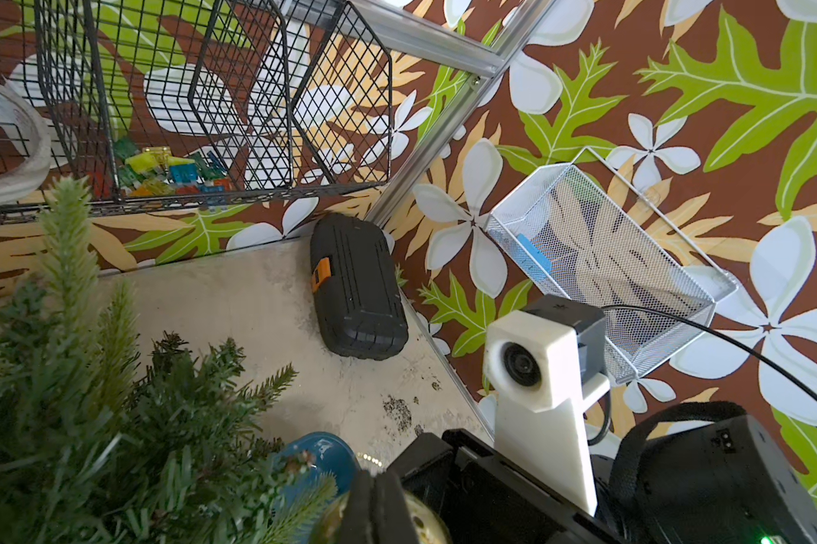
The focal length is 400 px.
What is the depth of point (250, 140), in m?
0.489
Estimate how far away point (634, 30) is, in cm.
52.6
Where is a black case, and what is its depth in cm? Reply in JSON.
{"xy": [362, 323], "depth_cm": 60.7}
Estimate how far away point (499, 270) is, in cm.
72.0
